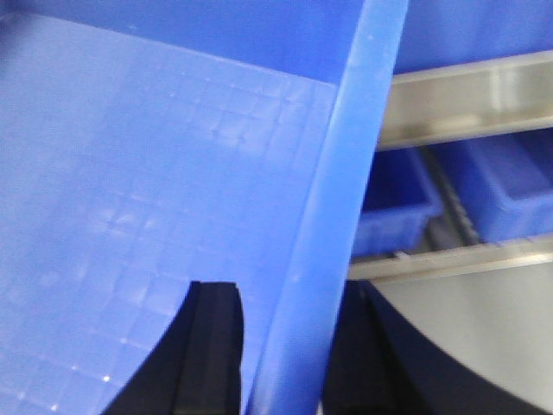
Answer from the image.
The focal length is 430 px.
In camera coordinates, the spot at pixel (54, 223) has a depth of 27.9 cm.
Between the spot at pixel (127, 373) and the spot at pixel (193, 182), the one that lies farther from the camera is the spot at pixel (193, 182).
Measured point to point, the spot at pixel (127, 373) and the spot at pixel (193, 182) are 12.2 cm apart.
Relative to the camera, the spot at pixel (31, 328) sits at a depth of 24.8 cm.
